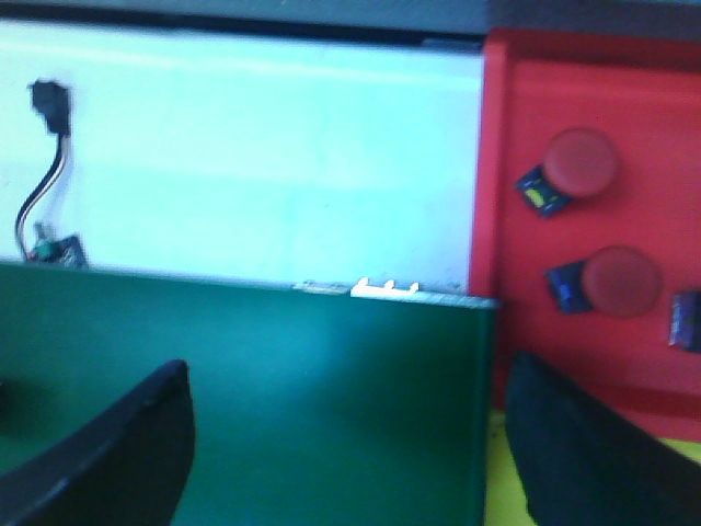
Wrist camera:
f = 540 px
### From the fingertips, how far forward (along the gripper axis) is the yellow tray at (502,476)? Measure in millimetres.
Around 173 mm.

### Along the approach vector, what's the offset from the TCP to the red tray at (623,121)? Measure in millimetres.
Around 265 mm.

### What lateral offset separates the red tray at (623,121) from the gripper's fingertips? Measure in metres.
Right 0.175 m.

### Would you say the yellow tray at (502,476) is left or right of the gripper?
Right.

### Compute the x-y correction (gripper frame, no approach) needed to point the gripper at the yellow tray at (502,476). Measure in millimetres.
Right 93 mm, then down 182 mm.

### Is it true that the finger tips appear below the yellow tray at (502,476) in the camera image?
No.

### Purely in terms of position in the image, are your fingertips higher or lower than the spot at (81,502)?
Higher.

